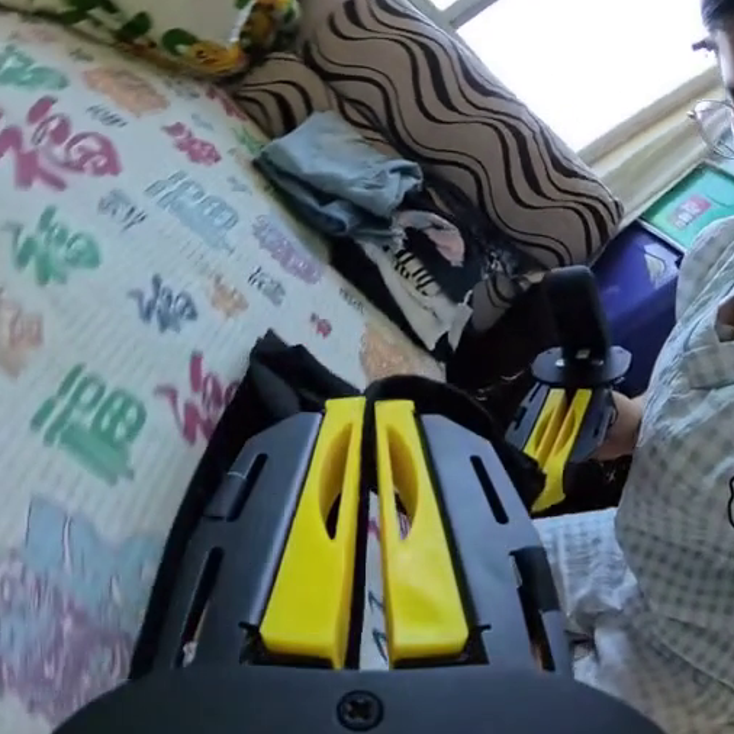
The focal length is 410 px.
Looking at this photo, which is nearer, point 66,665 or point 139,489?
point 66,665

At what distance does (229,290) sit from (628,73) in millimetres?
1600

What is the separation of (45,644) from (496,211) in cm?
115.6

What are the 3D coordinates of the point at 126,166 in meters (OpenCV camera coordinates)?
(-0.330, -0.281, 0.467)

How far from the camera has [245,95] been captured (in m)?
0.862

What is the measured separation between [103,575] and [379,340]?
0.589 m

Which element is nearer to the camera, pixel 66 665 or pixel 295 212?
pixel 66 665

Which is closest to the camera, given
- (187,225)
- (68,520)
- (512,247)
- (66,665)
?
(66,665)

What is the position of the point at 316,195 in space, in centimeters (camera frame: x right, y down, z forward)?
(-9.8, -33.7, 75.8)

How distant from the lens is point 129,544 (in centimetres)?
26.4

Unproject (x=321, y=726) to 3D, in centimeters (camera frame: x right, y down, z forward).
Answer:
(-0.6, 4.7, 4.1)

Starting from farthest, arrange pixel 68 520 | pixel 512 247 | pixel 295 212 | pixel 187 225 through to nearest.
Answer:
pixel 512 247 → pixel 295 212 → pixel 187 225 → pixel 68 520

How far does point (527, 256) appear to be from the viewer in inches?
42.65

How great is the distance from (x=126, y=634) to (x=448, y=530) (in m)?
0.287

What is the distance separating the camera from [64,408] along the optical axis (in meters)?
0.277

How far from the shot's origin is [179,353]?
0.395m

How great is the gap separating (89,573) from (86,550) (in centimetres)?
1.7

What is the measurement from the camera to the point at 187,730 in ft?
0.126

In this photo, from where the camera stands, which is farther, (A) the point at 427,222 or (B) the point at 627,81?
(B) the point at 627,81

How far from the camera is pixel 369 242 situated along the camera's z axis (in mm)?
813

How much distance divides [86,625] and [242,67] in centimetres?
115.0

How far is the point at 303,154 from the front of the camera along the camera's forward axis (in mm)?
750

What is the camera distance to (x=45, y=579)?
7.98 inches
